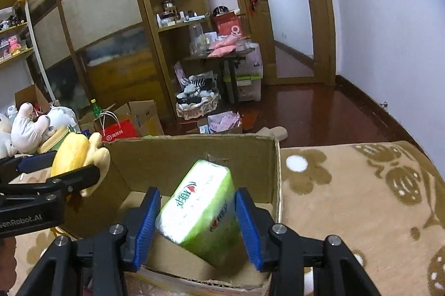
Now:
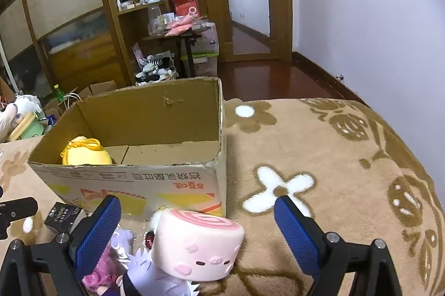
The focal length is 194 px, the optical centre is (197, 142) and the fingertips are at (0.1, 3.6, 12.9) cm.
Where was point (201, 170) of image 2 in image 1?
[244, 292]
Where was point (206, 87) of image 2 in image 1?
[259, 146]
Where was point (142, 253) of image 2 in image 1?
out of view
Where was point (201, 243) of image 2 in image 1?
out of view
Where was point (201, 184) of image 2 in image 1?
out of view
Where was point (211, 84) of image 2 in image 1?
[265, 144]
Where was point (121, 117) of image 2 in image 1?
[154, 167]
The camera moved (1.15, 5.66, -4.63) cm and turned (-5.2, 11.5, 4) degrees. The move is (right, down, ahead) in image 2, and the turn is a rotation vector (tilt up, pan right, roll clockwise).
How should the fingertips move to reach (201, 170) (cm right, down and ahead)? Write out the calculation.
In image 1: (244, 292)
Lens distortion: too large to triangulate
Depth by eye ≈ 14.0 cm
Right of the camera = (x - centre x) · depth / focal length = (201 - 197) · 14.0 / 194 = 0.3 cm
Down from the camera = (y - centre y) · depth / focal length = (170 - 142) · 14.0 / 194 = 2.0 cm
Offset = (right, down, depth) - fingertips = (0.3, 2.0, 14.0) - (0.1, 3.6, 12.9) = (0.2, -1.6, 1.1) cm
Between the fingers? maybe
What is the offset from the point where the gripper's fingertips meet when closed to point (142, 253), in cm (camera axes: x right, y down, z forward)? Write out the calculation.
In image 1: out of view, so can't triangulate
Depth by eye ≈ 16.1 cm
Right of the camera ≈ -5.4 cm
Down from the camera ≈ 10.9 cm
Offset = (right, down, depth) - fingertips = (-5.4, 10.9, 16.1) - (0.1, 3.6, 12.9) = (-5.5, 7.3, 3.2) cm
Between the fingers? no
